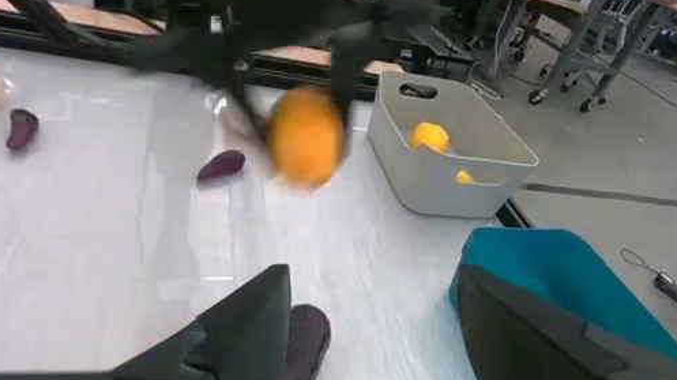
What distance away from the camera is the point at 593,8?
355.2 cm

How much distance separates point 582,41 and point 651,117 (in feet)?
4.31

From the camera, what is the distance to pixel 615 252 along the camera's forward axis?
2281 mm

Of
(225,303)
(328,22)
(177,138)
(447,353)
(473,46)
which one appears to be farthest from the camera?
(473,46)

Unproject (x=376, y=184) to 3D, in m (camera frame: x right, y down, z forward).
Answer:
(0.043, -0.006, 0.507)

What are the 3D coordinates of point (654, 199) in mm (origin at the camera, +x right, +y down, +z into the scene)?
(2104, 65, 2925)

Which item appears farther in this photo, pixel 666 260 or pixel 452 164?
pixel 666 260

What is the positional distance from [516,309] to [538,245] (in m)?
0.36

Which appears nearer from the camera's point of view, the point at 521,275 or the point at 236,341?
the point at 236,341

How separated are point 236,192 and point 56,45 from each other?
323 mm

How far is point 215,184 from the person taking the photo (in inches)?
16.88

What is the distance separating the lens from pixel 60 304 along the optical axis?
28.7 centimetres

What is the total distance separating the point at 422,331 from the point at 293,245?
0.13 m

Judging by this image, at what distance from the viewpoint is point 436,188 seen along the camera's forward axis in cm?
45.2

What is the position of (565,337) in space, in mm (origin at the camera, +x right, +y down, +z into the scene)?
(36, 24, 70)

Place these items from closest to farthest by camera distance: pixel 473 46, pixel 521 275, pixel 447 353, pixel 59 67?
1. pixel 447 353
2. pixel 521 275
3. pixel 59 67
4. pixel 473 46

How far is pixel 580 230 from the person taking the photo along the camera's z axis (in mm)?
2358

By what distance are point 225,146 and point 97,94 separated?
162mm

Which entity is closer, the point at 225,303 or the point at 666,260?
the point at 225,303

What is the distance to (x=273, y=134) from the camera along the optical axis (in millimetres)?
294

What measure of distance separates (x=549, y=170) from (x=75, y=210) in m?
2.93

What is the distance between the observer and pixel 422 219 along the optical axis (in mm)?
475

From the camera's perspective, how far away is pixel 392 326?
349 mm
